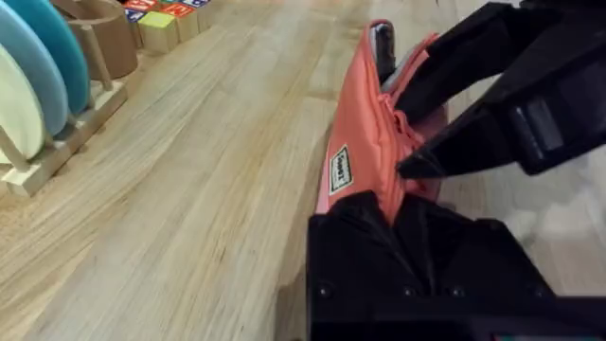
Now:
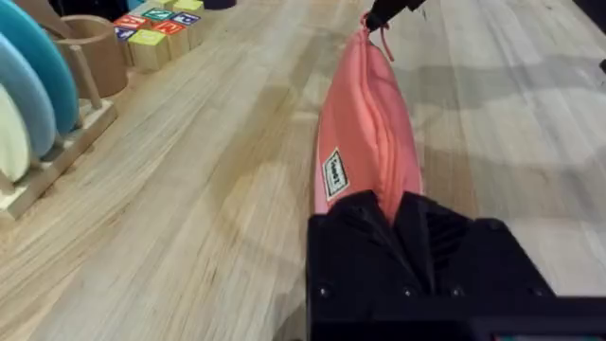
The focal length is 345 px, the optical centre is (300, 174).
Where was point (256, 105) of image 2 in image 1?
[264, 89]
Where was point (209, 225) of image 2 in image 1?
[218, 206]
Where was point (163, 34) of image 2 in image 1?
[172, 16]
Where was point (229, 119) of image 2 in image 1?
[238, 103]
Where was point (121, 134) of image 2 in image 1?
[132, 116]
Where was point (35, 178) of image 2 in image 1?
[49, 156]
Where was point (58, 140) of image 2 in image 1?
[70, 120]
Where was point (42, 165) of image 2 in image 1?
[55, 143]
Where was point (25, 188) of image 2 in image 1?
[39, 166]
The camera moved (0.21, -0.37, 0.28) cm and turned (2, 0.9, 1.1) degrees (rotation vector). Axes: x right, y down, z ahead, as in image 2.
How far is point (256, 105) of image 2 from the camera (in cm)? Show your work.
Match in image 1: (264, 89)
Lens distortion: small
Corrected for the turn = (264, 89) rotated by (-2, -0.9, -1.1) degrees = (257, 102)
Parallax in y = 102 - 105 = -3 px, too small to triangulate
Depth ≈ 36.3 cm
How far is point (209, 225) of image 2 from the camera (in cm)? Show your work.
Match in image 1: (218, 206)
Lens distortion: small
Corrected for the turn = (218, 206) rotated by (-2, -0.9, -1.1) degrees = (213, 220)
Parallax in y = 220 - 225 = -5 px, too small to triangulate
Depth ≈ 25.4 cm
